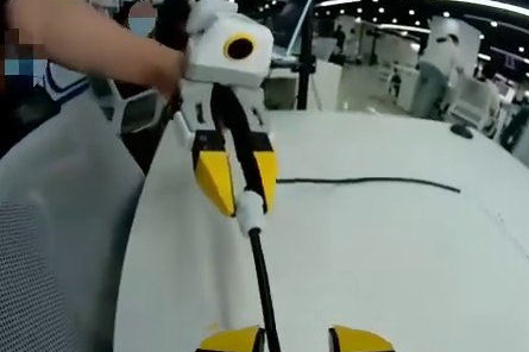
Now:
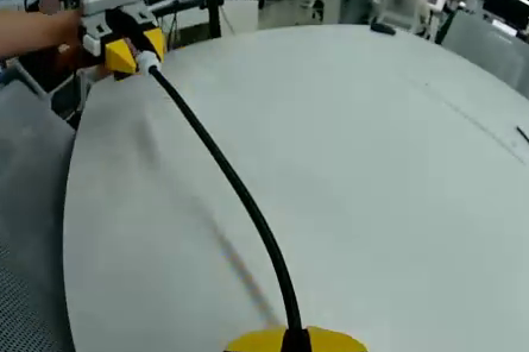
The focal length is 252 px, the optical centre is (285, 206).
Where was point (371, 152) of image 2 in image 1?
[439, 306]
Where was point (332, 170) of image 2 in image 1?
[401, 324]
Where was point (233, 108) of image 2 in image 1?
[318, 221]
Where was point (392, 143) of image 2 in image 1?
[459, 295]
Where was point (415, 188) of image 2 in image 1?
[466, 349]
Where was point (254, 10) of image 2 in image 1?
[338, 77]
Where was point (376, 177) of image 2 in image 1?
[437, 336]
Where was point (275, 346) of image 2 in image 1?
on the gripper
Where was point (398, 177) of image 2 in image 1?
[455, 337]
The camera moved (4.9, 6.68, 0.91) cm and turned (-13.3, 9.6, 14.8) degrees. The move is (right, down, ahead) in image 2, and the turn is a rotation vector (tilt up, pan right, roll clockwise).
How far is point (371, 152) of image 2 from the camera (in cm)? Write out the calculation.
Same point in image 1: (439, 306)
Lens distortion: too large to triangulate
Estimated depth ≈ 24.4 cm
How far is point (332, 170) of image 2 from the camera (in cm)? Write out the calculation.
Same point in image 1: (401, 324)
Lens distortion: too large to triangulate
Estimated depth ≈ 22.6 cm
